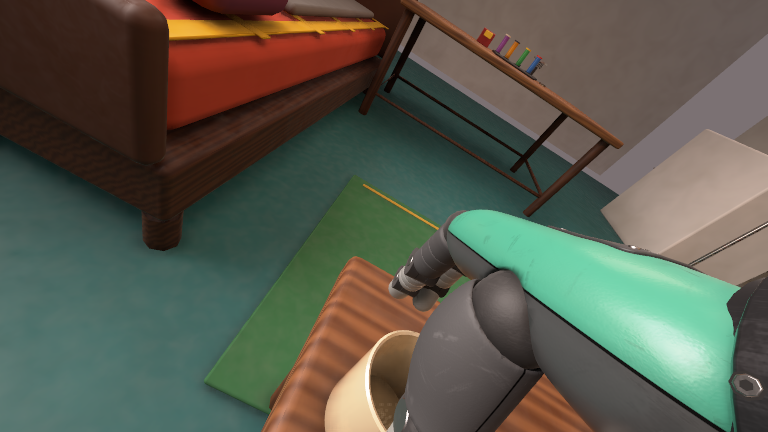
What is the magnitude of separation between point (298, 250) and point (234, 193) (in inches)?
13.31

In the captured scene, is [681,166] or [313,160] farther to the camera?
[681,166]

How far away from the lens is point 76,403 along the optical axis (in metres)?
0.552

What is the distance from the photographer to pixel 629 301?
6.2 centimetres

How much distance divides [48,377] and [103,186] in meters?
0.418

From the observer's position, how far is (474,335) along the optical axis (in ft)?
0.288

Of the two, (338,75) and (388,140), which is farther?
(388,140)

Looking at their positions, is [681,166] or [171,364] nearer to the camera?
[171,364]

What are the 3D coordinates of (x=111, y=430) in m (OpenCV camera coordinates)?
(-0.519, 0.408, 0.549)

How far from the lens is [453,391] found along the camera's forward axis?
0.297ft

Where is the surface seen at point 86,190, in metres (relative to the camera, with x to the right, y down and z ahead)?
(-0.863, -0.074, 0.837)

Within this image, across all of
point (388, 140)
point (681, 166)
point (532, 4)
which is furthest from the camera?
point (532, 4)

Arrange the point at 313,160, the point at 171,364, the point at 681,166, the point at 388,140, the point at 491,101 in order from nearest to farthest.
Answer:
the point at 171,364
the point at 313,160
the point at 388,140
the point at 681,166
the point at 491,101

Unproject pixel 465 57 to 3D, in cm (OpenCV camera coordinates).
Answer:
(150.3, -292.2, 532.1)

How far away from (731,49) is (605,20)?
192.3 centimetres

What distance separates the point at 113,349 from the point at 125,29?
63.7 centimetres

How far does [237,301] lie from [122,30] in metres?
0.649

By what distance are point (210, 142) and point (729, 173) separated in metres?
3.975

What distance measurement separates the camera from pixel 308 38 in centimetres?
113.6

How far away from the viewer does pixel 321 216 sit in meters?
1.223

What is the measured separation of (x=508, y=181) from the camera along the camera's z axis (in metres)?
2.769

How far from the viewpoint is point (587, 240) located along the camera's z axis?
0.088m

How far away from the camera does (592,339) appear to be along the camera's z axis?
63 mm
